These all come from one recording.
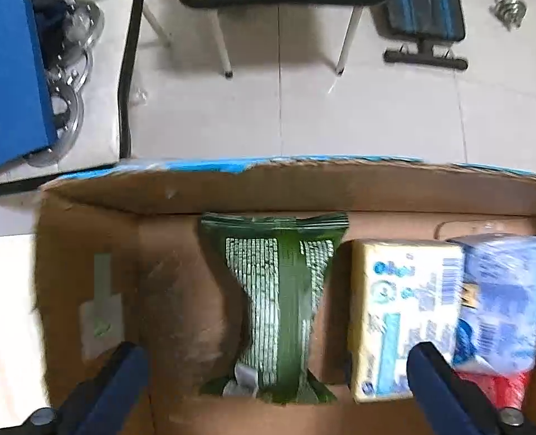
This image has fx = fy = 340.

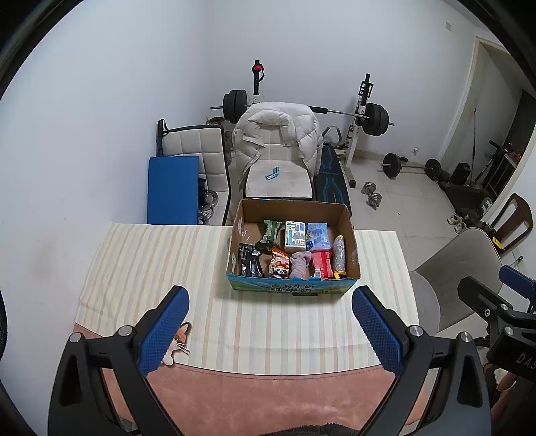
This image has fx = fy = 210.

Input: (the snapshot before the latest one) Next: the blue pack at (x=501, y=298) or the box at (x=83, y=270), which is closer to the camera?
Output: the box
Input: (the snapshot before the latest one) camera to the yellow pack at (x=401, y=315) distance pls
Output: 6.7 inches
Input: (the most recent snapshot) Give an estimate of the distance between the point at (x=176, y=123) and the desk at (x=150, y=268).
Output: 40.7 inches
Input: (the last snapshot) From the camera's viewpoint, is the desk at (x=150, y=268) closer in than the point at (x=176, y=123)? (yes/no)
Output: yes
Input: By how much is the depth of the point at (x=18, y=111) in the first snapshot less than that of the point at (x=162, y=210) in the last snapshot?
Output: 20.9 inches
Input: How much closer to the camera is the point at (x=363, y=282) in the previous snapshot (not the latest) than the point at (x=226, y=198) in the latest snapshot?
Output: 40.4 inches
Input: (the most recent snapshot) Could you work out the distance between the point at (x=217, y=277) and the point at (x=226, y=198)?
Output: 27.6 inches
